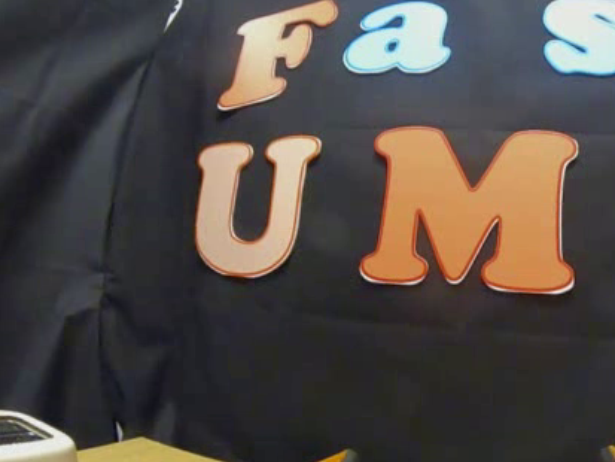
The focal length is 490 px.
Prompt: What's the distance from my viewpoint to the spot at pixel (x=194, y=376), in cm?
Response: 104 cm.

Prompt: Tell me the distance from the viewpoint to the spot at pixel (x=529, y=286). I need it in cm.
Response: 72 cm.

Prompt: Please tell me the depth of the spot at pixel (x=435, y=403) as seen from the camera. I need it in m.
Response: 0.76 m.

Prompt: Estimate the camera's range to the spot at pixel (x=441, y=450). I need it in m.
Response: 0.73 m.

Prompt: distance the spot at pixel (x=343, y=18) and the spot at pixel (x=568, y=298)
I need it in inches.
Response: 34 in.

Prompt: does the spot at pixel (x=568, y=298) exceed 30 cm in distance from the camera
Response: Yes.

